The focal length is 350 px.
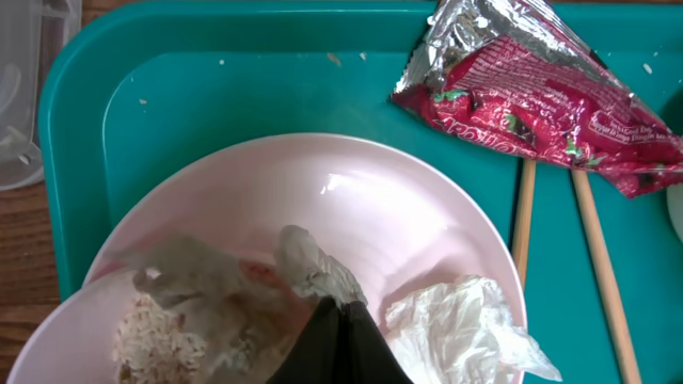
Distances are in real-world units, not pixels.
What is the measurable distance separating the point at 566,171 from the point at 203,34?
0.176 meters

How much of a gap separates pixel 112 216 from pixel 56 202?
0.021 meters

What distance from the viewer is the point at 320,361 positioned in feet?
0.201

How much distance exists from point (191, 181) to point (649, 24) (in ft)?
0.692

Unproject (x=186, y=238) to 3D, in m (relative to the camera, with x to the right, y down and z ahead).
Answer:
(-0.062, 0.018, 0.138)

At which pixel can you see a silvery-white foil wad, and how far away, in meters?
(459, 329), 0.138 meters

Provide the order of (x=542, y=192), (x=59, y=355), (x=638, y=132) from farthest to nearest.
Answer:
1. (x=542, y=192)
2. (x=638, y=132)
3. (x=59, y=355)

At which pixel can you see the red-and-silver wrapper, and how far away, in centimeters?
(534,96), 12.9 centimeters

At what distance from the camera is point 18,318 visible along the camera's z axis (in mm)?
148

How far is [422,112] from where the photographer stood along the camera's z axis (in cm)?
13.9

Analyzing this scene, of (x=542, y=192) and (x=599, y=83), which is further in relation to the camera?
(x=542, y=192)

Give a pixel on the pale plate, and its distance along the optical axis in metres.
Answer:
[406, 203], 0.150 metres

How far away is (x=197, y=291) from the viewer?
133mm

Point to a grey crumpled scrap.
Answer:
(312, 261)

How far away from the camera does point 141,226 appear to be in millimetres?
130

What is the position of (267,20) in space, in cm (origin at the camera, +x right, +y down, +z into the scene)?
(-2.9, -6.7, 13.4)

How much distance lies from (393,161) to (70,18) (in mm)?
137

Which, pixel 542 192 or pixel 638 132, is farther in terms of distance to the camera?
pixel 542 192

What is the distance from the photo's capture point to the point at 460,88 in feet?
0.416

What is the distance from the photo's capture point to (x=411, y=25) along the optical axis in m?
0.144

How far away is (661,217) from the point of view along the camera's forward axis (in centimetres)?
17.9

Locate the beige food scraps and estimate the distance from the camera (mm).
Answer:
(160, 332), 137 mm
